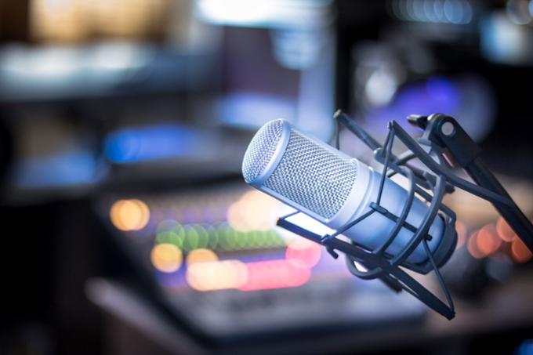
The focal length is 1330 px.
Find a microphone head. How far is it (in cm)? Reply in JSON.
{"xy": [299, 169], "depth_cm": 89.1}
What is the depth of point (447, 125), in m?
0.907
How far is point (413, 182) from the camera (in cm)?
89.9
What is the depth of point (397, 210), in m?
0.900
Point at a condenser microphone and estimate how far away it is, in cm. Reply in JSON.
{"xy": [338, 191], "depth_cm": 89.6}
